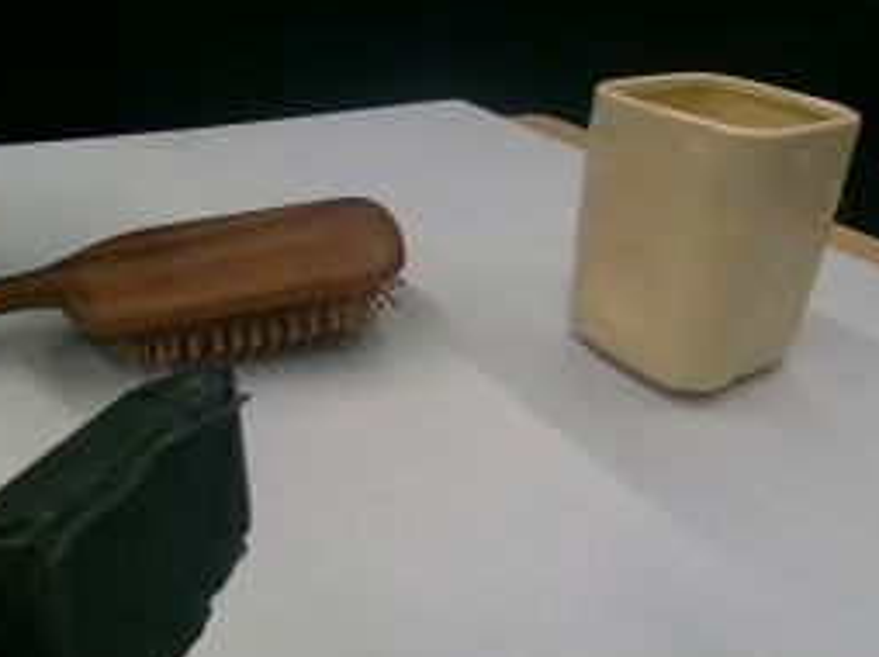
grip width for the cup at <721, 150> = 9.5 centimetres
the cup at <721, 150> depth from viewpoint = 24.8 centimetres
